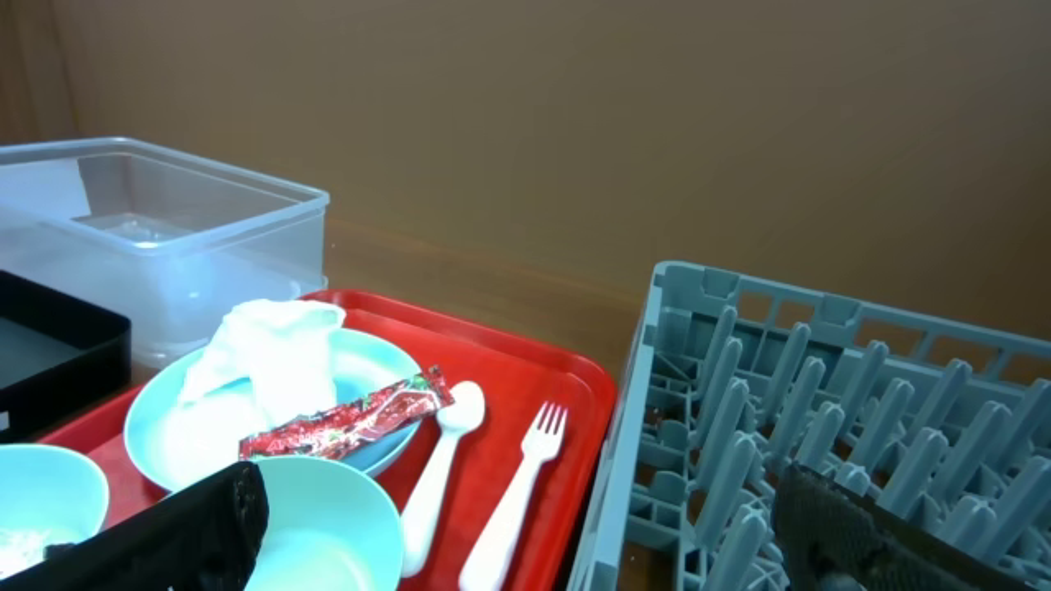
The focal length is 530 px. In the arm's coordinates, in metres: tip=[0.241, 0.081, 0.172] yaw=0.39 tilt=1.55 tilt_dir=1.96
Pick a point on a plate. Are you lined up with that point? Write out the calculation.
Plate: at (183, 430)
Going straight down, the gripper lands: below the image
Error right in the image ~ -0.200 m
Error up in the image ~ 0.198 m
Image right, in the arm's axes = (cos(yaw), sin(yaw)) = (cos(0.39), sin(0.39)) = (0.925, 0.380)
Image up, in the arm's axes = (-sin(yaw), cos(yaw)) = (-0.380, 0.925)
Move = error right * image right + error up * image up = -0.200 * (0.925, 0.380) + 0.198 * (-0.380, 0.925) = (-0.260, 0.107) m
New position = tip + move = (0.241, 0.081) + (-0.260, 0.107) = (-0.019, 0.188) m
Distance to move = sqrt((-0.260)**2 + 0.107**2) = 0.281 m
Lined up (within 0.02 m)? 0.281 >= 0.02, so no
